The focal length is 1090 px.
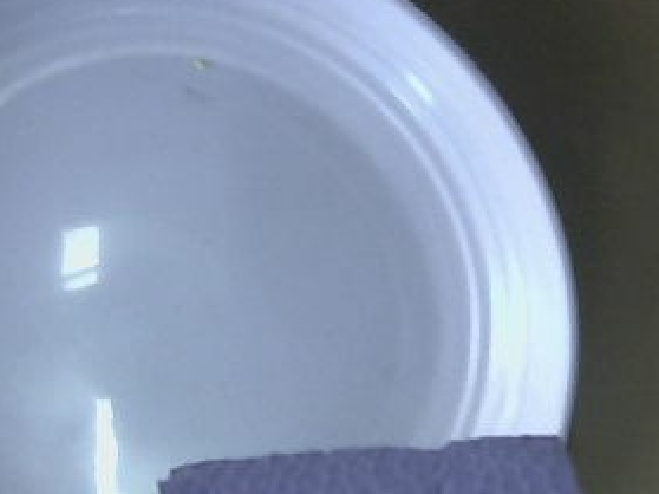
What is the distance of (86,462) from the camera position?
0.911 feet

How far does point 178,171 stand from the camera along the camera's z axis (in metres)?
0.266

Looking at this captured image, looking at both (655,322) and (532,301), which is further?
(655,322)

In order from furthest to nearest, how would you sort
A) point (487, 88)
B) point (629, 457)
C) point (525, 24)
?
point (629, 457) > point (525, 24) > point (487, 88)

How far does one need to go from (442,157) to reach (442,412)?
6.5 cm

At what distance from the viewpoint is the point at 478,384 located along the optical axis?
0.900 ft

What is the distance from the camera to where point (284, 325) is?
0.274 meters

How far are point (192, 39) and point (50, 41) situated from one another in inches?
1.27

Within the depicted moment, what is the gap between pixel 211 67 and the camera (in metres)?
0.260

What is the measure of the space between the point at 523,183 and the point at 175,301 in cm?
8.9

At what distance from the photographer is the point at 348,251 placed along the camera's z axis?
0.272 m

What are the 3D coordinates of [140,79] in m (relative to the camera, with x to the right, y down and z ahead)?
(-0.044, -0.039, 0.260)

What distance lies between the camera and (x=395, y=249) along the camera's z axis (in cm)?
27.2

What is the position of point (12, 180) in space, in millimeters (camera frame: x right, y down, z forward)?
(-76, -16, 262)

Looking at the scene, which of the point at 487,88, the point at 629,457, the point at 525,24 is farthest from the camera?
the point at 629,457

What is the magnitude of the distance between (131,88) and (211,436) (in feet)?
0.293

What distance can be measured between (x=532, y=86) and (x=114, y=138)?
102 millimetres

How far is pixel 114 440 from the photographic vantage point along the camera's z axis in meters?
0.277

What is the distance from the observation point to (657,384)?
285mm

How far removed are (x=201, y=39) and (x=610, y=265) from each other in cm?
11.6

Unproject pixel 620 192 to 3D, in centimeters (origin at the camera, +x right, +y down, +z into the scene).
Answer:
(7.3, -1.3, 27.6)

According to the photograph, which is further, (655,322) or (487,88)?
(655,322)

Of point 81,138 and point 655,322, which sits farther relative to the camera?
point 655,322
